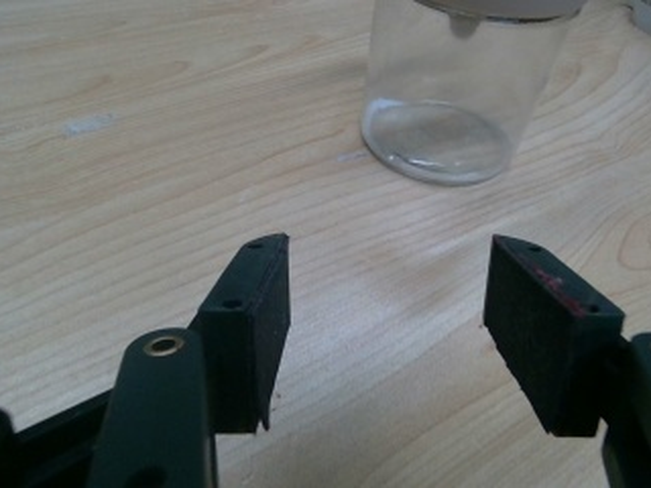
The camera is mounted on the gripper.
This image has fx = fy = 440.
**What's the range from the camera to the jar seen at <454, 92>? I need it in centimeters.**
16.7

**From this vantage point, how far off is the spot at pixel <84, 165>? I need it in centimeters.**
19.7

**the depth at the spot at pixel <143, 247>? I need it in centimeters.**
17.0

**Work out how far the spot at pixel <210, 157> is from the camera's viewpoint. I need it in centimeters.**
20.5

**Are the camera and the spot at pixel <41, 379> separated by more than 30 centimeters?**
no

